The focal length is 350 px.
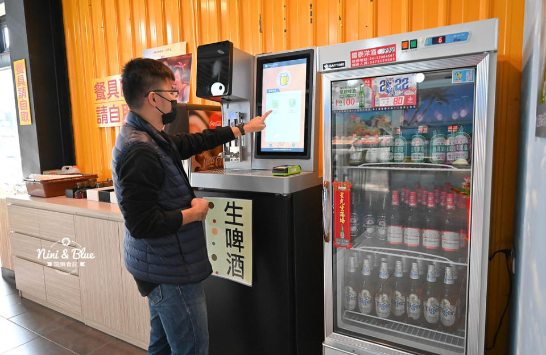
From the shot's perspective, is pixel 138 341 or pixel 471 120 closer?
pixel 471 120

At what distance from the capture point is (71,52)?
4.22 metres

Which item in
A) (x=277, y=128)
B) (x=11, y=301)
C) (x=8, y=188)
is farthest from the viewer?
(x=8, y=188)

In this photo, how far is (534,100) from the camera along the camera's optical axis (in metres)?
1.32

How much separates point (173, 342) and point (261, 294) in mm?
546

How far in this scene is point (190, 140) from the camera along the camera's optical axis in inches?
80.1

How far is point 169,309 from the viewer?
1.67 meters

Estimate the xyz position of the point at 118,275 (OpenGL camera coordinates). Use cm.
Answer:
(-127, -80, -284)

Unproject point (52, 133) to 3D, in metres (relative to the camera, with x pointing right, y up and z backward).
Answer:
(-2.72, 0.54, -4.27)

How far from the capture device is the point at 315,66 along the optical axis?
204cm

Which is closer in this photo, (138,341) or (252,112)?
(252,112)

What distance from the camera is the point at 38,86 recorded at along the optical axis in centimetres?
412

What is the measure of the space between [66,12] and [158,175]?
385 cm

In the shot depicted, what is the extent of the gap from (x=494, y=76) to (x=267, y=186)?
1.16 metres

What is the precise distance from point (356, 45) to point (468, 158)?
29.7 inches

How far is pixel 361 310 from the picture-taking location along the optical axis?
6.58 ft

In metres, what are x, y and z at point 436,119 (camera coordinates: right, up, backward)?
(0.82, 0.29, -1.73)

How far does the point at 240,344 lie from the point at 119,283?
128 cm

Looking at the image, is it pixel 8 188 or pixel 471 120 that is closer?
pixel 471 120

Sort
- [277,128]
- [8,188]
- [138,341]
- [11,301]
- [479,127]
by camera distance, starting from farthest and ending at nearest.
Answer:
[8,188], [11,301], [138,341], [277,128], [479,127]

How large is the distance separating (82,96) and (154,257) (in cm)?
343

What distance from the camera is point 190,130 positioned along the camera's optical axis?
248cm

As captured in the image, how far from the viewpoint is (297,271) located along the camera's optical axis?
1.97m
